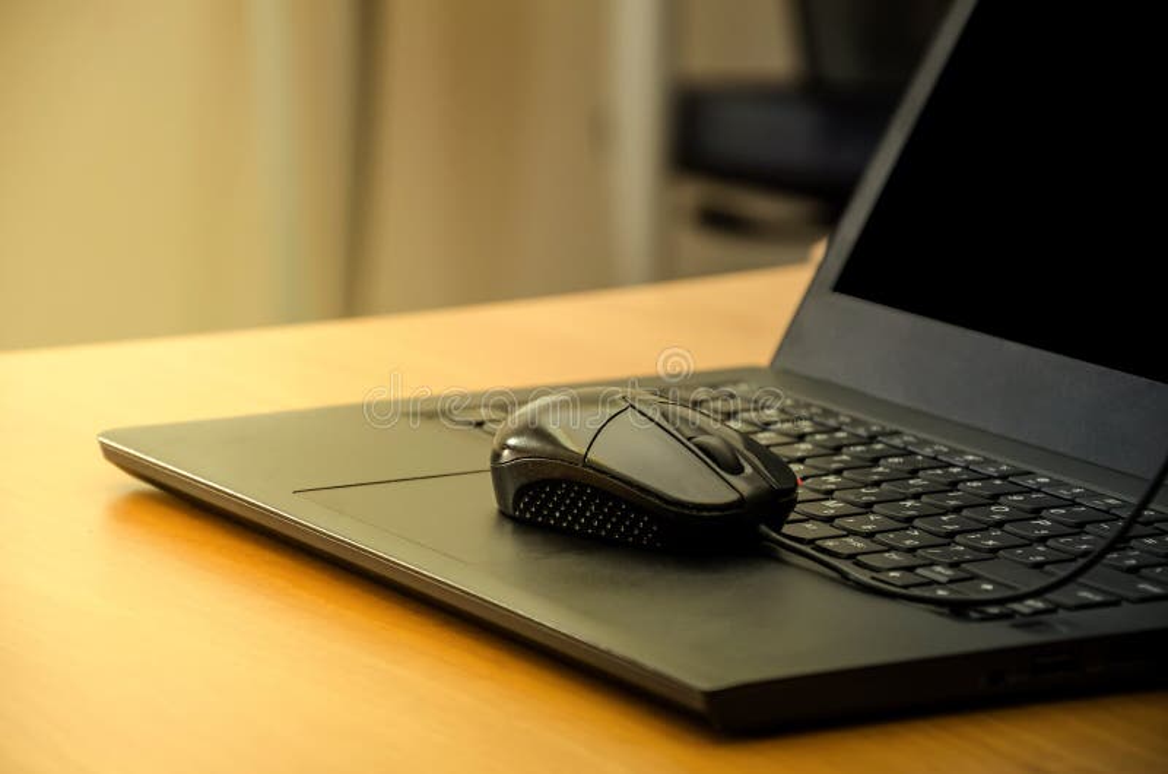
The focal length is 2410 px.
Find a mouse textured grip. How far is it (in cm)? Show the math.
Position in the image: (621, 520)
Opposite edges: (516, 500), (755, 541)
Apparent size = sqrt((755 - 516)^2 + (541 - 500)^2) = 242 px
True size: about 7.1 cm
Depth = focal length * true size / apparent size = 2410 * 7.1 / 242 = 70.7 cm
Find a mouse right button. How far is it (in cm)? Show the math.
Position in the image: (657, 463)
Opposite edges: (599, 434), (738, 501)
Apparent size = sqrt((738 - 599)^2 + (501 - 434)^2) = 154 px
True size: about 4.5 cm
Depth = focal length * true size / apparent size = 2410 * 4.5 / 154 = 70.4 cm
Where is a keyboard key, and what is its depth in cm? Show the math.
Position in the image: (1008, 573)
Opposite edges: (961, 565), (1049, 580)
Apparent size = sqrt((1049 - 961)^2 + (580 - 565)^2) = 89 px
True size: about 2.5 cm
Depth = focal length * true size / apparent size = 2410 * 2.5 / 89 = 67.7 cm
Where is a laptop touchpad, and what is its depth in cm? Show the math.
Position in the image: (446, 519)
Opposite edges: (297, 492), (594, 548)
Apparent size = sqrt((594 - 297)^2 + (548 - 492)^2) = 302 px
True size: about 9.2 cm
Depth = focal length * true size / apparent size = 2410 * 9.2 / 302 = 73.4 cm
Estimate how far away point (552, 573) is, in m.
0.679
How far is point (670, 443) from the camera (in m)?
0.711
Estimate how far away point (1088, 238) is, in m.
0.855
